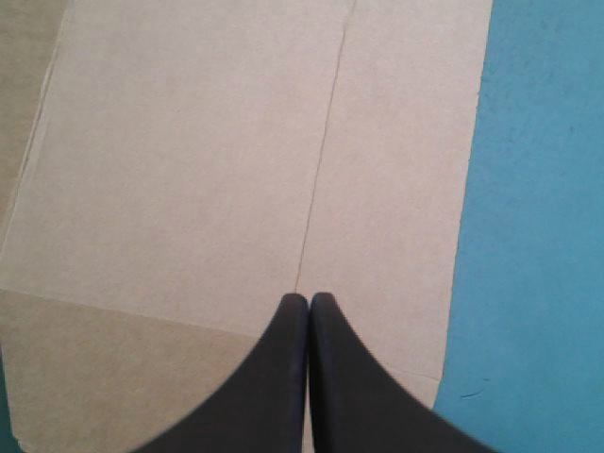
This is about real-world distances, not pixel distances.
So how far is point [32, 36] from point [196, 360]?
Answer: Just about 24.7 cm.
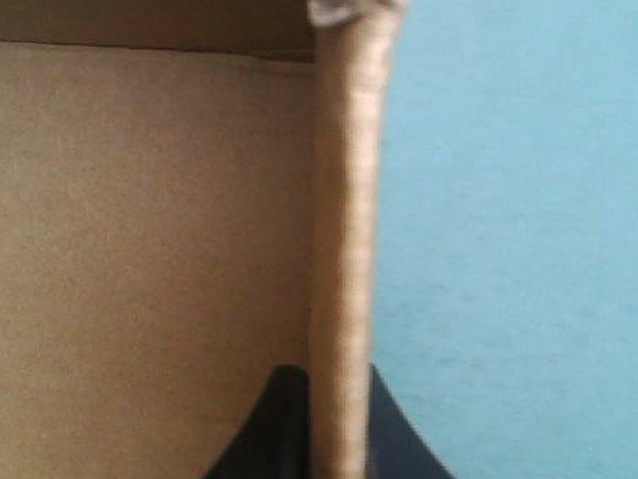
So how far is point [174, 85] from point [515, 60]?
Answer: Just about 11.8 cm.
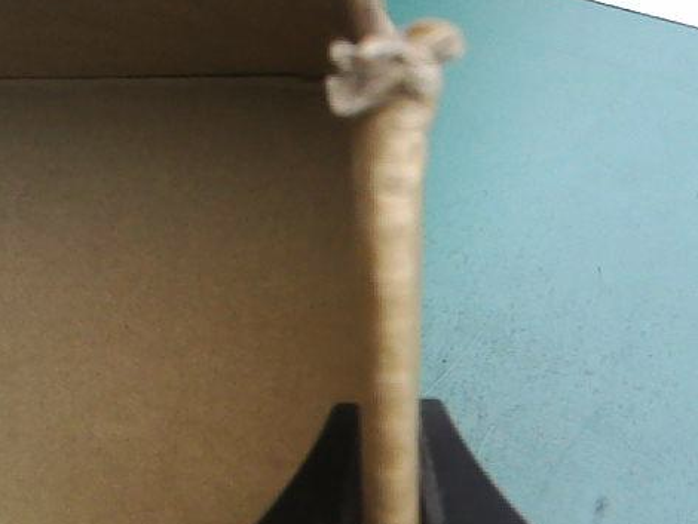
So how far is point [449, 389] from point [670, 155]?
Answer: Just about 22.9 cm.
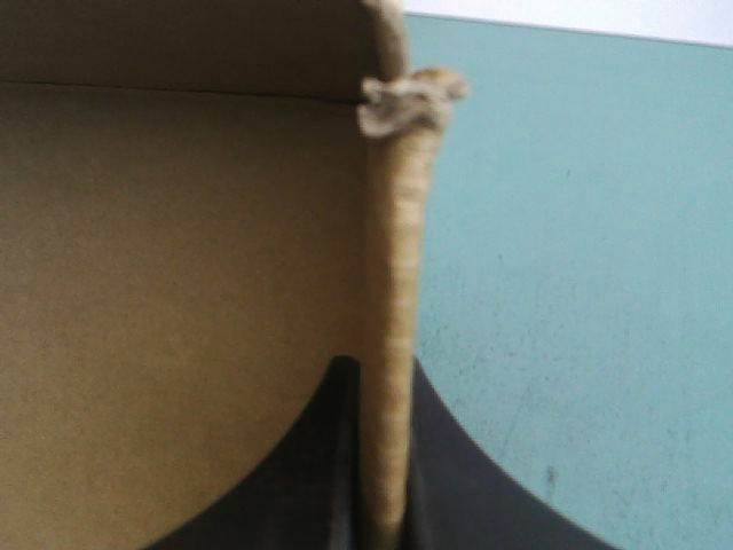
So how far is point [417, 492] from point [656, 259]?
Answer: Just about 38.3 cm.
